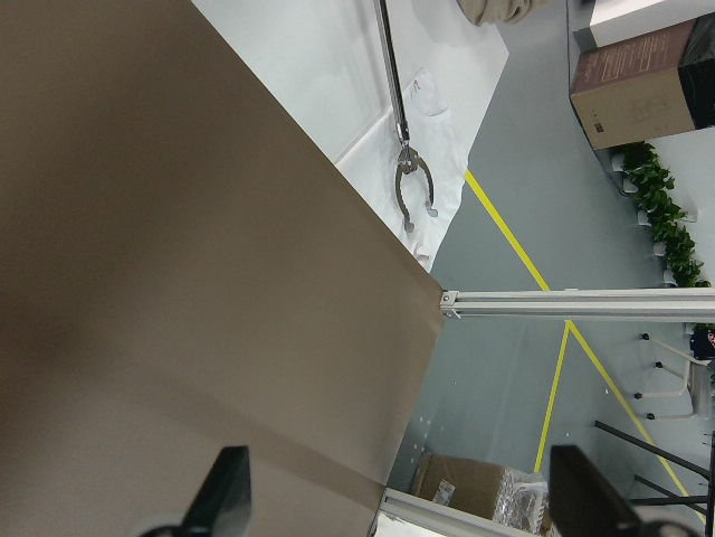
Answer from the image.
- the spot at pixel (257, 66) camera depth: 64 cm
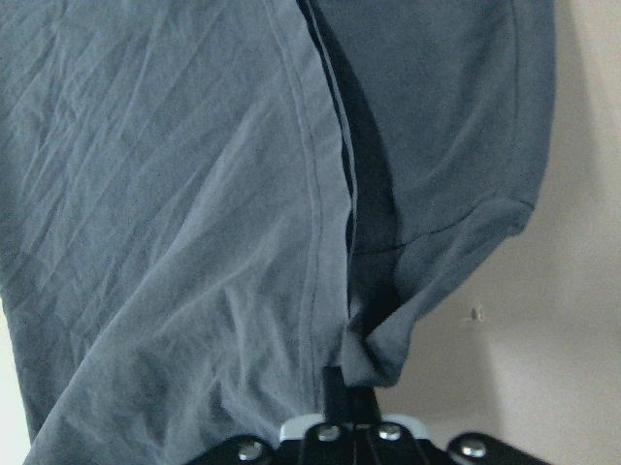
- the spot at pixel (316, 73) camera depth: 20 cm
